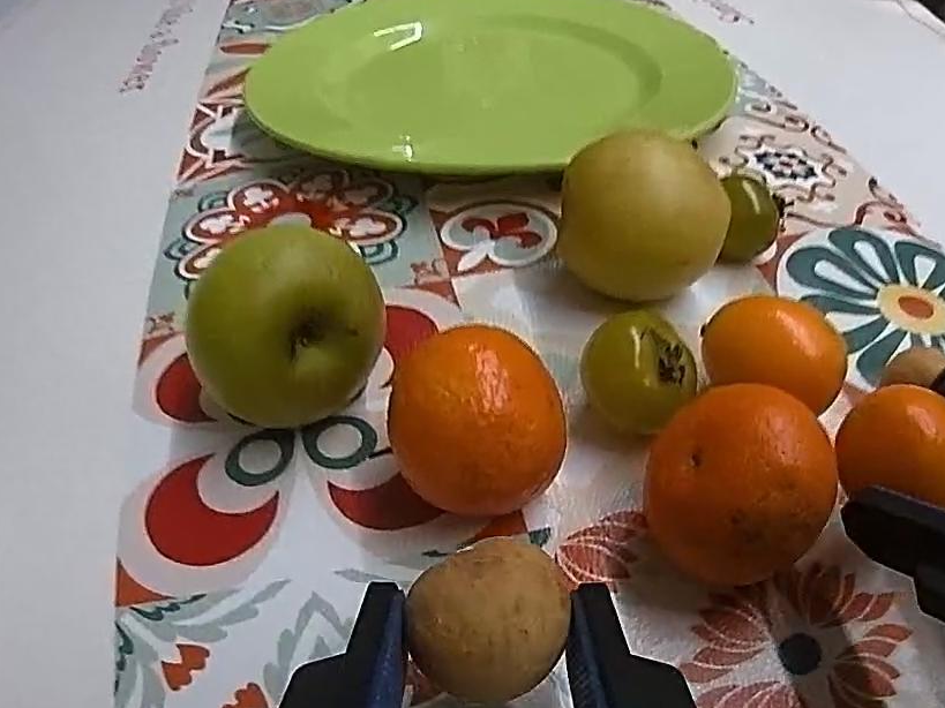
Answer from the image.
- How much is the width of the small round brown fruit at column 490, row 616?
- It's about 2.7 centimetres across.
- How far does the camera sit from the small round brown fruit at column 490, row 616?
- About 10.6 centimetres from the camera.
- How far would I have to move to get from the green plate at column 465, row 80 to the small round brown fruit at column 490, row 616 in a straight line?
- They're about 26.7 centimetres apart.
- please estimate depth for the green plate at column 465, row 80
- It's about 29.7 centimetres away.
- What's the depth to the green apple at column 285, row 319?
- Roughly 15.0 centimetres from the viewpoint.
